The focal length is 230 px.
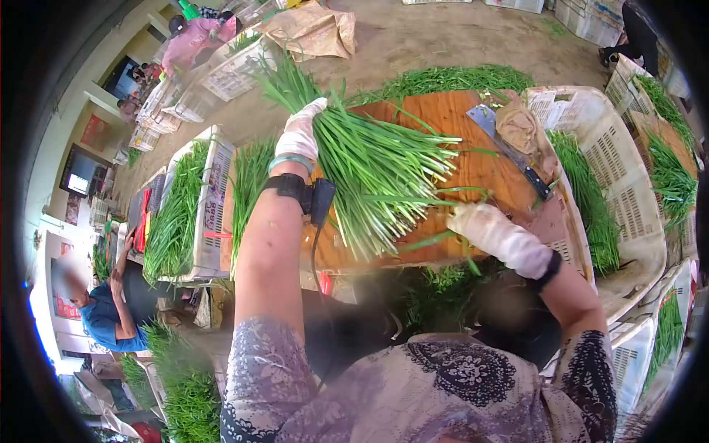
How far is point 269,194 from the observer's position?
28.5 cm

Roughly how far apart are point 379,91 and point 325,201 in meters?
0.909

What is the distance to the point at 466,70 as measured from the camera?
0.802 m

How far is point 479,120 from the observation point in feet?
1.458

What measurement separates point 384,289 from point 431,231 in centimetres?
37.1

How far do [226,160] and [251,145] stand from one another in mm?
354

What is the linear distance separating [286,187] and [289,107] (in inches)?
6.67

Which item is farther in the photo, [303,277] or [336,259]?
[303,277]

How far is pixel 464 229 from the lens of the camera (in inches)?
13.61

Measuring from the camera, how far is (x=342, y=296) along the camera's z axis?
83.1cm

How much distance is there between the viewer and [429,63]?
3.227ft

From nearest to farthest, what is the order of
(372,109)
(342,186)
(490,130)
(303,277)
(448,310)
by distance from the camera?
1. (342,186)
2. (490,130)
3. (372,109)
4. (448,310)
5. (303,277)

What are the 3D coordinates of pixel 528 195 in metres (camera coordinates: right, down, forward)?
(0.329, -0.054, 0.384)

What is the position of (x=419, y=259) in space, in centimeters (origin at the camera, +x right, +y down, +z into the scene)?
(9.7, 7.2, 42.4)

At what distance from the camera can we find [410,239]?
0.431 metres

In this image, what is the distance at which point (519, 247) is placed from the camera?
0.276 meters

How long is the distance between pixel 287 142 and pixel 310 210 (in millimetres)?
113

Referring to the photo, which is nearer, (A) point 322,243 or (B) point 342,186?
(B) point 342,186

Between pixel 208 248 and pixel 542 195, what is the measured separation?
1.001m

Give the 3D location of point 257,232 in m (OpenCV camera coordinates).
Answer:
(-0.134, 0.013, 0.249)

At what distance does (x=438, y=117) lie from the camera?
0.476 metres

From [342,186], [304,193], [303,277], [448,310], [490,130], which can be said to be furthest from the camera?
[303,277]
